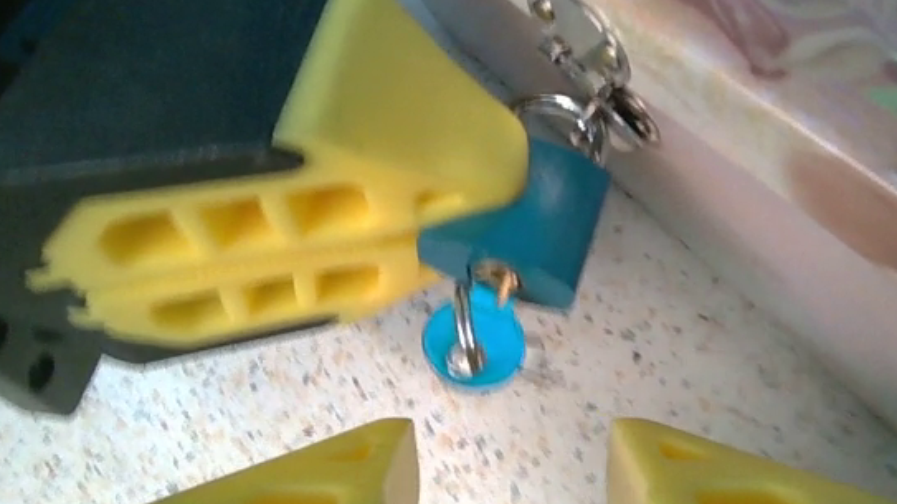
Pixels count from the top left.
Suppose a half-photo thumbnail must exclude the part of the pink tin box at column 765, row 23. Which half, left or right, should it show?
Left.
Suppose I mirror this picture across its vertical axis. Would the pink tin box at column 765, row 23 then appear on the right or left?
Left.
